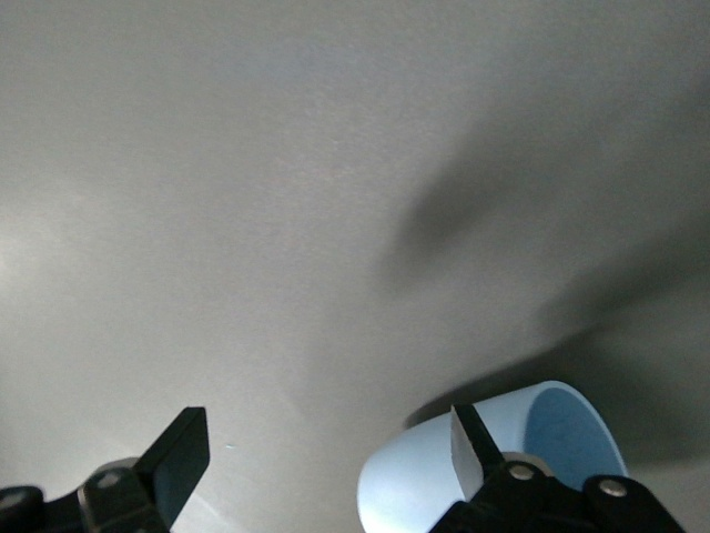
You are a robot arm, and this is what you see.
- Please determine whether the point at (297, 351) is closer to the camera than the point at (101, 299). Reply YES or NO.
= YES
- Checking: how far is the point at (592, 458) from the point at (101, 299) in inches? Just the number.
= 12.4
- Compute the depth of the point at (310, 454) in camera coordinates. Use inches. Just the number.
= 11.9
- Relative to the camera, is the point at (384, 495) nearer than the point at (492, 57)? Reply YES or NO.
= NO
